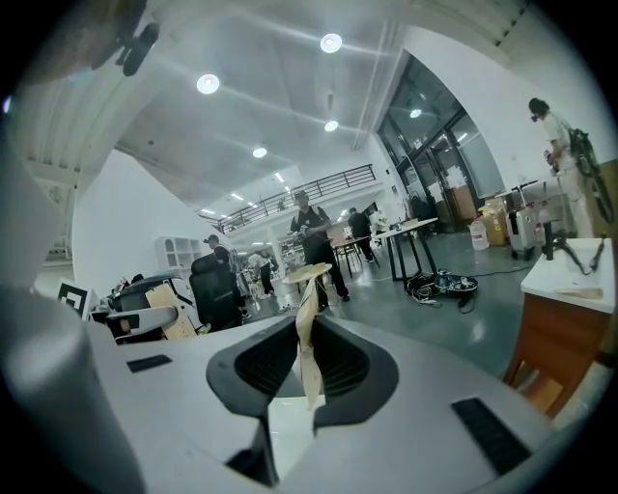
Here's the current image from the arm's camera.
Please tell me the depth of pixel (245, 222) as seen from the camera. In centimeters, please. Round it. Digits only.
697

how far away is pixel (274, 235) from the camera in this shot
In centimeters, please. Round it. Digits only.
640

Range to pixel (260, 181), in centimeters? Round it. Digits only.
701

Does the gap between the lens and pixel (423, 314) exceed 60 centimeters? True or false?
True

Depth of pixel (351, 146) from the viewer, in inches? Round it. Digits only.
240

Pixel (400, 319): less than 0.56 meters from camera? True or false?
False

